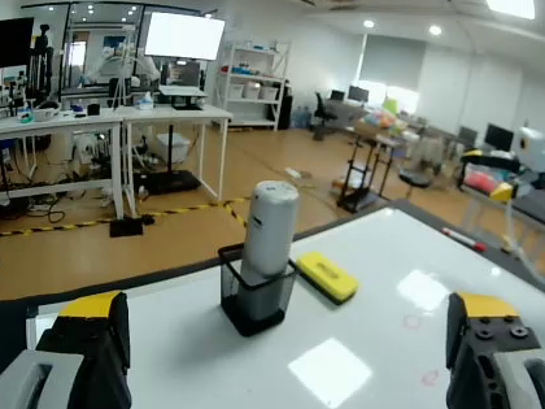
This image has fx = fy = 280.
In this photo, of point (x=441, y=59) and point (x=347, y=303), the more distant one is point (x=441, y=59).
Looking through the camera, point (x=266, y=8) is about 4.11 metres away.
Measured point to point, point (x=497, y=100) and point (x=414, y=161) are 2.17 metres apart.
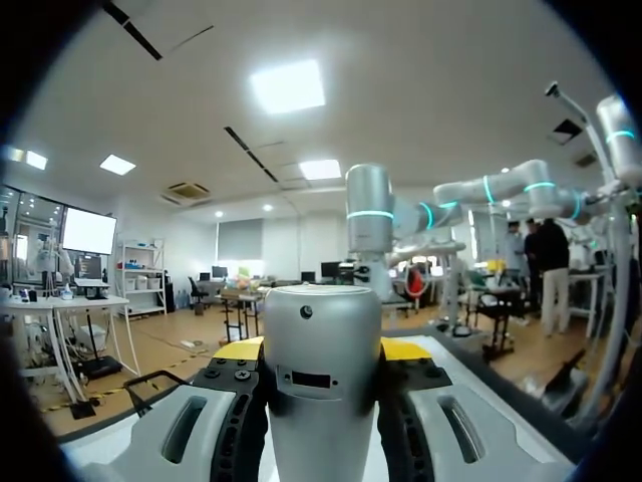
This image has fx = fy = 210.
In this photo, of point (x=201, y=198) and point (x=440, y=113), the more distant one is point (x=201, y=198).
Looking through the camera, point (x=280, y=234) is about 5.40 metres away.
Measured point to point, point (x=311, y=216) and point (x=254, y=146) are 3.01 metres apart.
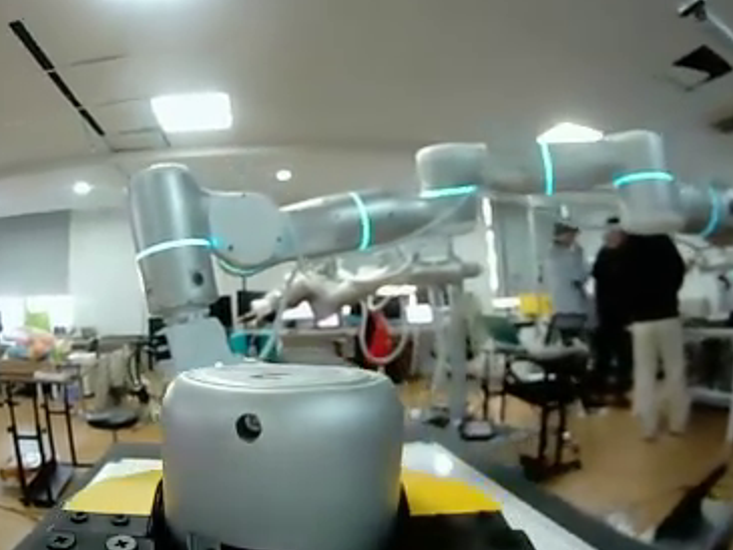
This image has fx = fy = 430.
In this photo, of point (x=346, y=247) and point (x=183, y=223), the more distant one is point (x=346, y=247).
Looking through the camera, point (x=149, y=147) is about 3.56 metres away.
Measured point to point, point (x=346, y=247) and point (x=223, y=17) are 2.04 metres apart.
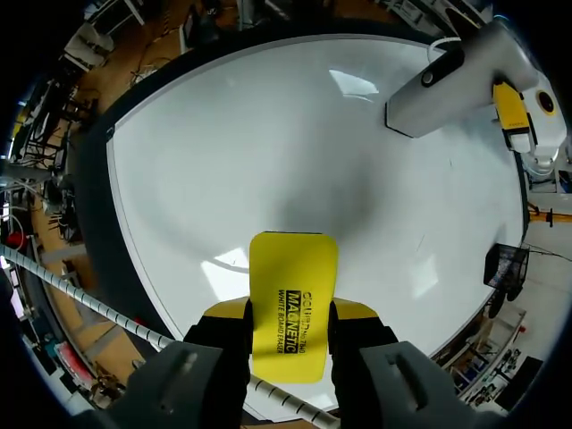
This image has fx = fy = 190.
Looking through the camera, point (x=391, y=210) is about 0.19 metres away.
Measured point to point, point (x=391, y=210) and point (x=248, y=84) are 0.22 metres apart.
